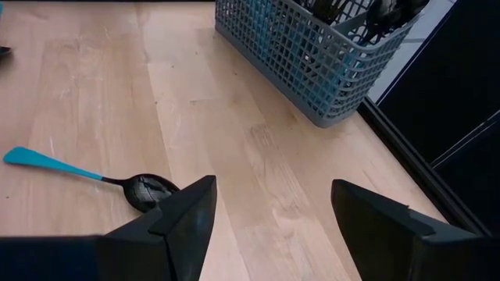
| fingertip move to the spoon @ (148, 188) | Left 4 inches, down 3 inches, forward 5 inches |
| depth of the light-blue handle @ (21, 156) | 10 inches |
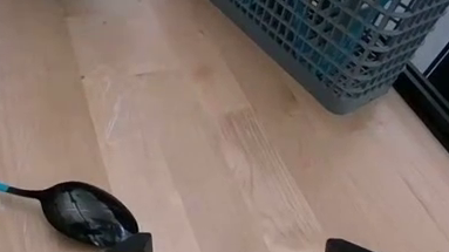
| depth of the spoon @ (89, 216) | 10 inches |
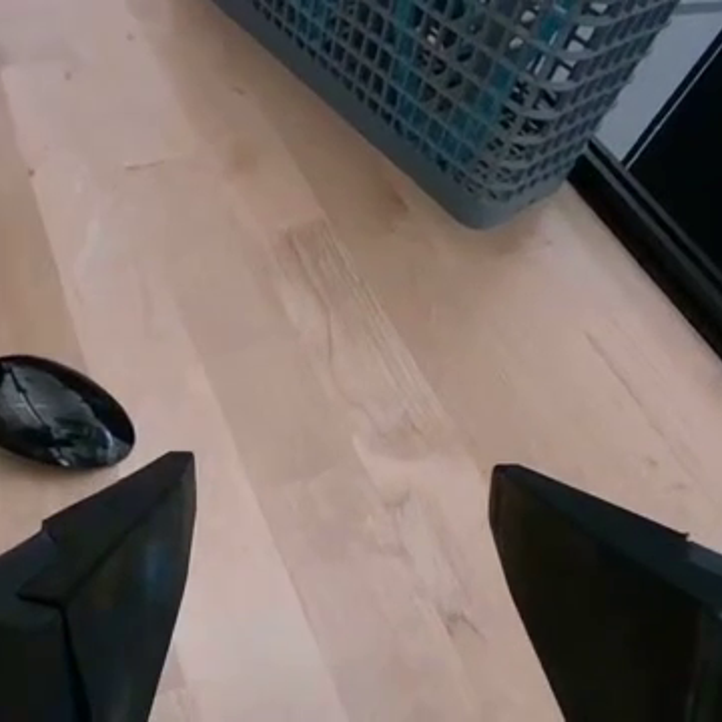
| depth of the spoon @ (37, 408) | 10 inches |
